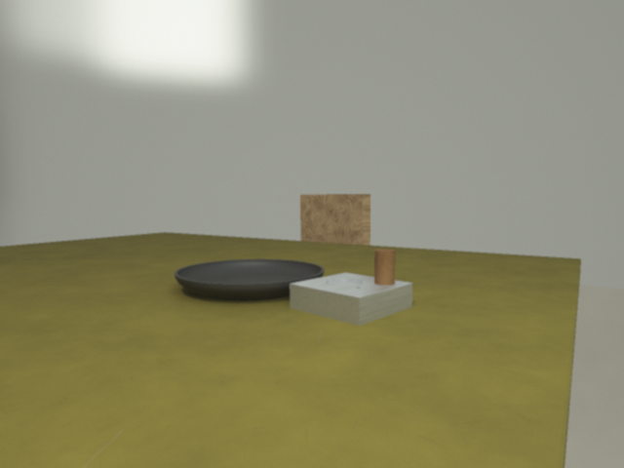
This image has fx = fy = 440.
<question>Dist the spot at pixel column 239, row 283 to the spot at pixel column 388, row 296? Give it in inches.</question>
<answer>about 8.5 inches</answer>
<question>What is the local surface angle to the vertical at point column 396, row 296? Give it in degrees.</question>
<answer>about 0°</answer>
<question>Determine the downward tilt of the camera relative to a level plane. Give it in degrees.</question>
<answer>about 5°</answer>
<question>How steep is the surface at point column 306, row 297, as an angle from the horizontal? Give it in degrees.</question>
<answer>about 90°</answer>
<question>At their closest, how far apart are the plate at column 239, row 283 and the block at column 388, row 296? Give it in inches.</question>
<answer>about 0.4 inches</answer>
